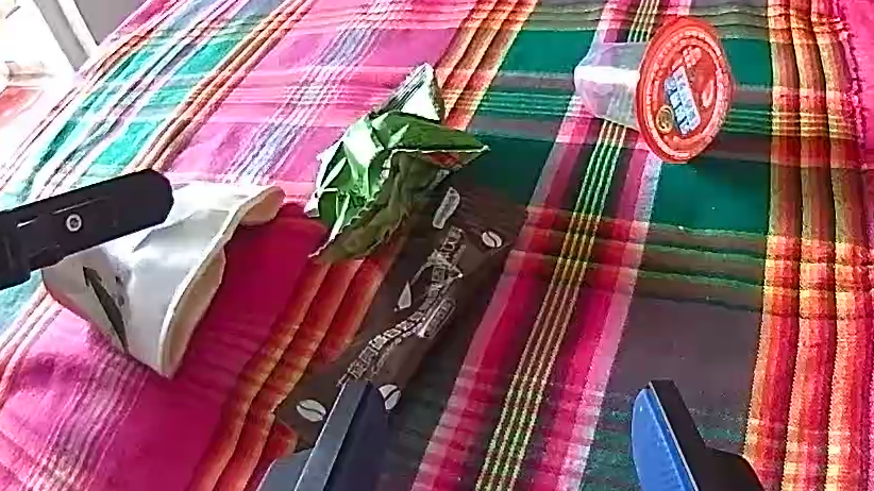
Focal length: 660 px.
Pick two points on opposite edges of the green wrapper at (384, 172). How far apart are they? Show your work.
Actual size: about 3.7 cm
Edge pixels: (345, 130), (421, 210)
Apparent size = sqrt((421 - 345)^2 + (210 - 130)^2) = 110 px
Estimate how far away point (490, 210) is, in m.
0.206
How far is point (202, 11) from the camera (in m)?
0.402
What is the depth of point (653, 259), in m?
0.184
